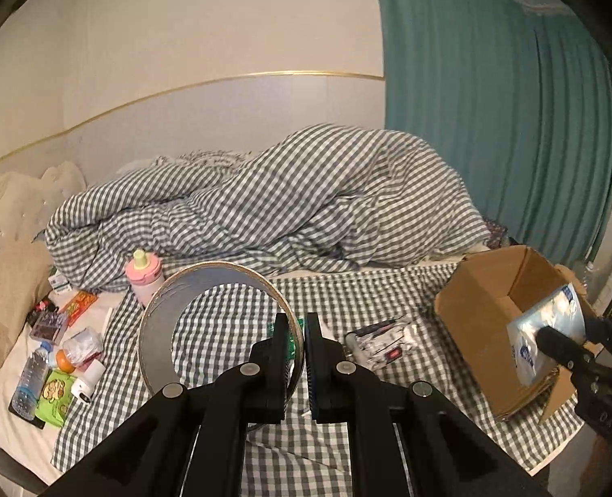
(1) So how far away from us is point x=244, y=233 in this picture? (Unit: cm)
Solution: roughly 56.1 cm
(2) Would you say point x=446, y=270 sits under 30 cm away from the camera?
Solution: no
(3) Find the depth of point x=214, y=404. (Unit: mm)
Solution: roughly 54 mm
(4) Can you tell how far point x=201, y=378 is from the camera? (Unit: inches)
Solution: roughly 14.7 in
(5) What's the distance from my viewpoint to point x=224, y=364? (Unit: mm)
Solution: roughly 402 mm
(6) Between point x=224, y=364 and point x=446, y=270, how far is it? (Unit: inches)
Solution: roughly 22.8 in
